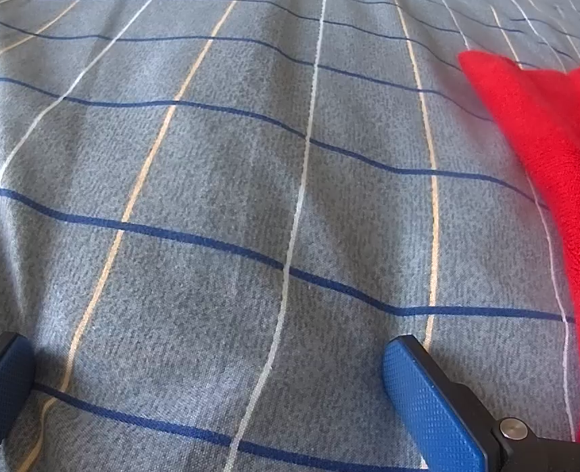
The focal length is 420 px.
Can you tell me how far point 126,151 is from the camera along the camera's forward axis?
0.123 meters

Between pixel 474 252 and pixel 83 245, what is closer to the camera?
pixel 83 245

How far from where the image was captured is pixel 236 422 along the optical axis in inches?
3.06

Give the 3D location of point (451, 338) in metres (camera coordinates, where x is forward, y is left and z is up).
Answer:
(0.101, -0.042, -0.026)

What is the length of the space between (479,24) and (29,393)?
0.339m

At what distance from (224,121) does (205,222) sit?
0.044m

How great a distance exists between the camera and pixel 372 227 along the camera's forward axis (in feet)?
0.395

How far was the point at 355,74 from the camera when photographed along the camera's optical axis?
171mm

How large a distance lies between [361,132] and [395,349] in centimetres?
8.4

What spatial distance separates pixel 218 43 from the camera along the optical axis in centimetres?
16.8

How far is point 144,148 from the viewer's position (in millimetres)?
124

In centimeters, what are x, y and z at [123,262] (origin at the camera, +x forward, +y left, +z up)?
(9.8, 4.1, -0.7)

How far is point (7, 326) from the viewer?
83 mm

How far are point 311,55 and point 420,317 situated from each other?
4.92 inches

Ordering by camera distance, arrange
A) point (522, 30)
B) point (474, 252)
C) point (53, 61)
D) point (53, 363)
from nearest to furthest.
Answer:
point (53, 363) → point (474, 252) → point (53, 61) → point (522, 30)

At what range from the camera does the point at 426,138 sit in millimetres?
151

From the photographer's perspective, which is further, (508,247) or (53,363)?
(508,247)

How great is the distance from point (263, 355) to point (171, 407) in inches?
0.92

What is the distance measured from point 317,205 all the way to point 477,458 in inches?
3.20

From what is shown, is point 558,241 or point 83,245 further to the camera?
point 558,241

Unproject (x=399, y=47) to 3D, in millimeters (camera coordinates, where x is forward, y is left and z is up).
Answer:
(197, -60, 95)

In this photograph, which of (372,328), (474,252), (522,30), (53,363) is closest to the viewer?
(53,363)

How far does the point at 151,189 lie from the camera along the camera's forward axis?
11.4 cm
